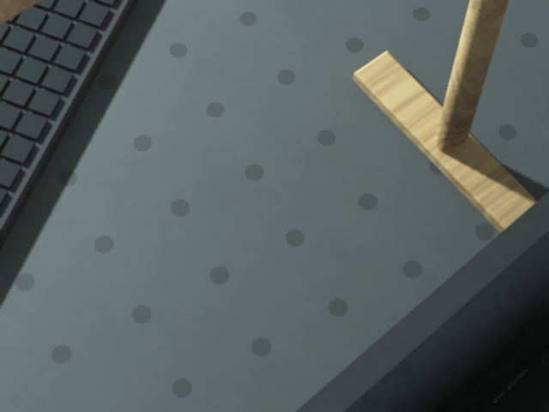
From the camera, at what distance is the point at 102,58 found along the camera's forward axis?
33.85 inches

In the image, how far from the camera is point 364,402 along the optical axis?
549 millimetres

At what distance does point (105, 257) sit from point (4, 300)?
0.068m

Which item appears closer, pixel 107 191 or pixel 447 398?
pixel 447 398

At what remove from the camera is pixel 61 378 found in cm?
76.6

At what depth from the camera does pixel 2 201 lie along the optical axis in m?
0.801

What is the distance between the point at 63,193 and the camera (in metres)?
0.822

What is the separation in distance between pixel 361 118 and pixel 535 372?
0.766 ft

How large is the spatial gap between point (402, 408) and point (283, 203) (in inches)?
8.75

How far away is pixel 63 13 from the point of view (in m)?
0.866

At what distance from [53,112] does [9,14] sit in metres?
0.434

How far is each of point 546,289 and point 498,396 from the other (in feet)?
0.210

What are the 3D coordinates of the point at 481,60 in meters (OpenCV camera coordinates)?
(0.119, -0.083, 0.728)

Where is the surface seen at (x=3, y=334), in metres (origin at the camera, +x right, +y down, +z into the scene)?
(-0.166, 0.078, 0.778)

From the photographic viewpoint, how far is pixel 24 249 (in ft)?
2.638

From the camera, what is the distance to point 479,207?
81.5 cm

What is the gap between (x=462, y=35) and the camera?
72.0 cm

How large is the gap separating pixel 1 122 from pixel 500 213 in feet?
1.073

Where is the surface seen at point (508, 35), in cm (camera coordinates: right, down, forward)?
(16.2, -11.8, 88.3)

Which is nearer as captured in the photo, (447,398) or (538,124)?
(447,398)
